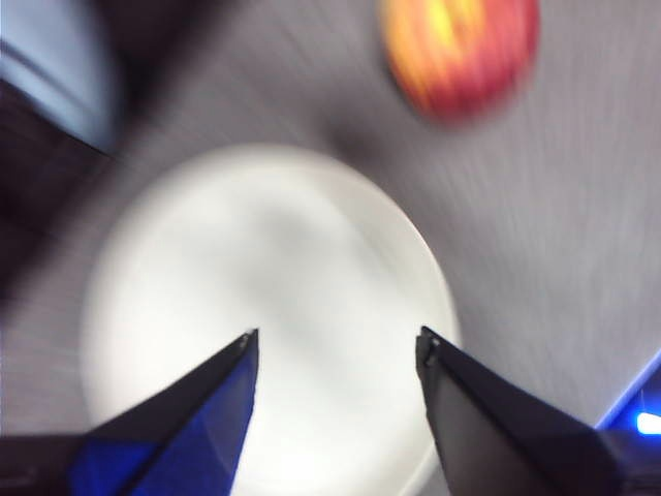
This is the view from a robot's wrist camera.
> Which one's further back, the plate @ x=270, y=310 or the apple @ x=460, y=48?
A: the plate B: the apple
A
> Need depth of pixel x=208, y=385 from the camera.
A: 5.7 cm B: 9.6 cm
B
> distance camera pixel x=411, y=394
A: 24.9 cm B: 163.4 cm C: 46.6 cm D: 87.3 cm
A
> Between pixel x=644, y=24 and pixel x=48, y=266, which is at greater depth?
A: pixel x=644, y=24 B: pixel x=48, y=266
B
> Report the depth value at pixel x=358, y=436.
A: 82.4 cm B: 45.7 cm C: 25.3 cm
C
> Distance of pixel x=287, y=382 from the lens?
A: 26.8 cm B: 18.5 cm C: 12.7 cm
A
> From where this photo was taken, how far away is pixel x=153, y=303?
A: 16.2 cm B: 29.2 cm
B
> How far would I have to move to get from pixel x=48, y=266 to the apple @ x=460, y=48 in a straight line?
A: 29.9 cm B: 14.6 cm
A
